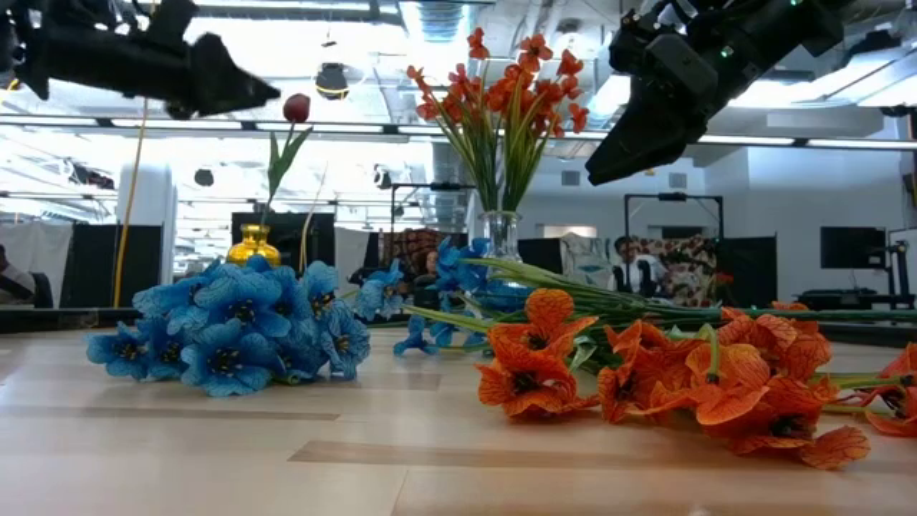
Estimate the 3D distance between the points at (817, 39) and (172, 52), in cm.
59.1
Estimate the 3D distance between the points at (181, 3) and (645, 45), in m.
0.453
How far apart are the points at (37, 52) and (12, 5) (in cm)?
3.7
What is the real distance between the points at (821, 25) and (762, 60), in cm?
4.8
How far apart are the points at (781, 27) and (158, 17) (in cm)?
56.2
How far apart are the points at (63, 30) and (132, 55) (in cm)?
5.2
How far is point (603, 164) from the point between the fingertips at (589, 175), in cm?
3.5
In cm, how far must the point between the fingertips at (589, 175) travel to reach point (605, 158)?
3.7
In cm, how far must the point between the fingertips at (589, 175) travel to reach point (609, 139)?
4.6
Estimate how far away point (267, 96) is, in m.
0.529
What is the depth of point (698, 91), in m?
0.314
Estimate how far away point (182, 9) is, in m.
0.478
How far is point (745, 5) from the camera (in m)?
0.373
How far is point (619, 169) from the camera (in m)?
0.442
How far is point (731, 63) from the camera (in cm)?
36.9
